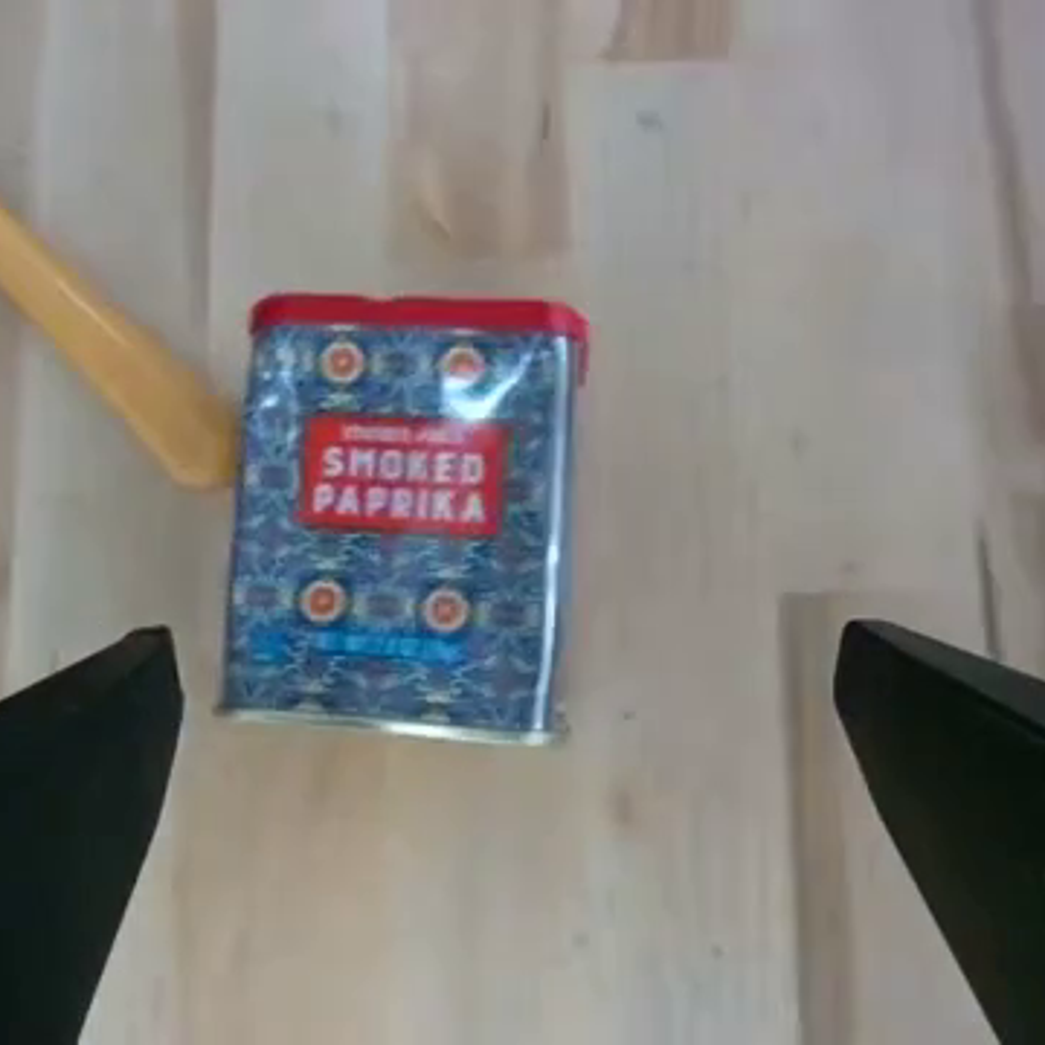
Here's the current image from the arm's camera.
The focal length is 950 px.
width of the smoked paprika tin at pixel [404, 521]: 0.060 m
